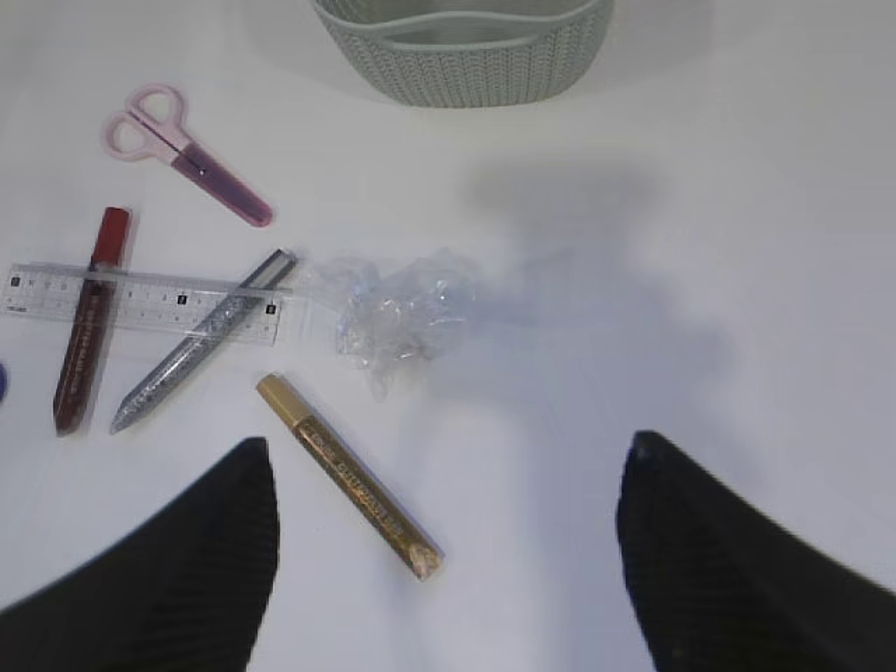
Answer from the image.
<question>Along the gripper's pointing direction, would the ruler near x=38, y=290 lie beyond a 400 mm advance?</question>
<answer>no</answer>
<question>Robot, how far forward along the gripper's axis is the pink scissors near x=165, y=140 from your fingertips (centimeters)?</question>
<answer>Approximately 32.0 cm.</answer>
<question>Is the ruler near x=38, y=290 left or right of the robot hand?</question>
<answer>Pretty sure it's left.</answer>
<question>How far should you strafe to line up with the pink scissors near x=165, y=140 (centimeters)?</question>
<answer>For the pink scissors near x=165, y=140: 15.9 cm left.</answer>
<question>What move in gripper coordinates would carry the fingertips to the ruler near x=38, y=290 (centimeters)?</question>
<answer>Move the gripper 22.0 cm left, 7.6 cm down and 26.0 cm forward.</answer>
